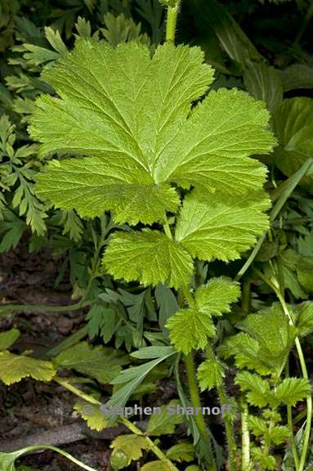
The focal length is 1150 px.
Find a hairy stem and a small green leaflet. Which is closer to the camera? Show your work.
Hairy stem: at (198, 405), depth ≈ 49.6 cm
Small green leaflet: at (148, 258), depth ≈ 43.7 cm
Comparison: 43.7 < 49.6
Closer to the camera: small green leaflet
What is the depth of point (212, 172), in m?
0.443
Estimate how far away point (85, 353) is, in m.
0.575
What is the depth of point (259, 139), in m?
0.446
